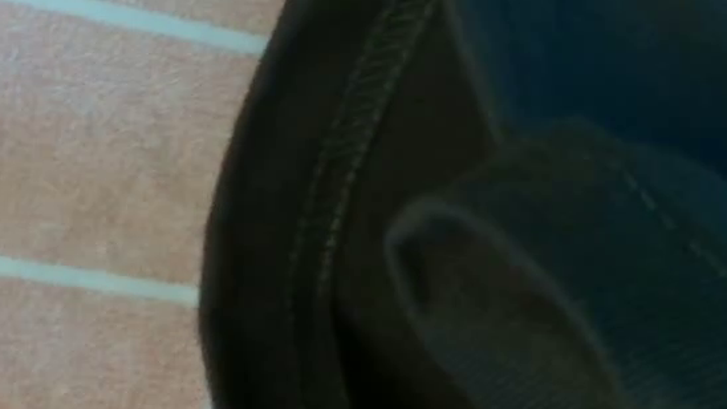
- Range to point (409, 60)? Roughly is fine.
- 7 inches.
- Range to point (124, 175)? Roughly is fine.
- 7 inches.
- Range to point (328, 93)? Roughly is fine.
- 7 inches.
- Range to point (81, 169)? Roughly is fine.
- 7 inches.
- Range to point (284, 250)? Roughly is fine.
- 7 inches.
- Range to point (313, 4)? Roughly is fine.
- 7 inches.
